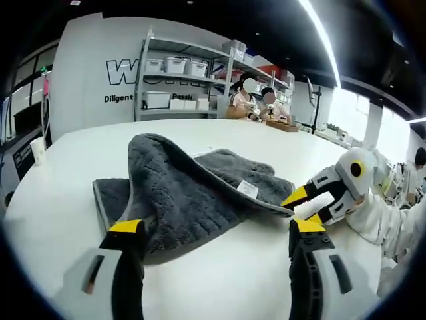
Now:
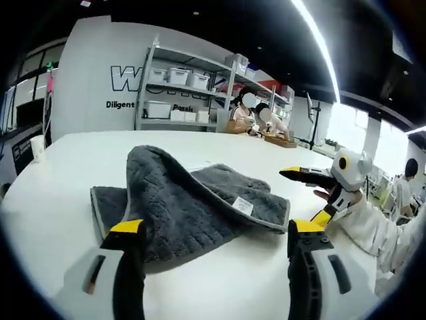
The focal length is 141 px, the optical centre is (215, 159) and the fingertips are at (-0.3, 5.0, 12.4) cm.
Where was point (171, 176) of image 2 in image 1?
[173, 162]
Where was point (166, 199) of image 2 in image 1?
[169, 185]
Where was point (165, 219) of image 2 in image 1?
[169, 206]
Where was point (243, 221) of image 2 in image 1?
[249, 204]
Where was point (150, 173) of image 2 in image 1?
[152, 160]
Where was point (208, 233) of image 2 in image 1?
[213, 218]
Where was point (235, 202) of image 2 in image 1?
[240, 186]
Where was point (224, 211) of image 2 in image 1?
[229, 195]
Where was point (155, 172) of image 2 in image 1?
[156, 159]
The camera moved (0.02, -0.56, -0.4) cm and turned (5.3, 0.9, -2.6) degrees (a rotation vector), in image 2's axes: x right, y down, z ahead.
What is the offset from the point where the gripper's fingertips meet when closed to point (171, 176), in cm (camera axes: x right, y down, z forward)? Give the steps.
Same point in image 1: (173, 162)
Lens distortion: small
With the camera's turn undone = (173, 162) rotated by (-5.3, -0.9, 2.6) degrees = (170, 173)
Disparity in y = 173 − 176 = -3 px, too small to triangulate
Depth ≈ 22.2 cm
Right of the camera ≈ -7.3 cm
Down from the camera ≈ 2.7 cm
From the fingertips = (right, down, depth) − fingertips = (-7.3, 2.7, 22.2) − (-0.3, 5.0, 12.4) = (-7.0, -2.3, 9.8) cm
Between the fingers? no
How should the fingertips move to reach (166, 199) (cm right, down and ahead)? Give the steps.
Same point in image 1: (169, 185)
Lens distortion: small
With the camera's turn undone = (169, 185) rotated by (-5.3, -0.9, 2.6) degrees = (164, 197)
Disparity in x = 164 − 166 = -2 px, too small to triangulate
Depth ≈ 17.5 cm
Right of the camera ≈ -6.6 cm
Down from the camera ≈ 5.3 cm
From the fingertips = (right, down, depth) − fingertips = (-6.6, 5.3, 17.5) − (-0.3, 5.0, 12.4) = (-6.3, 0.3, 5.1) cm
Between the fingers? no
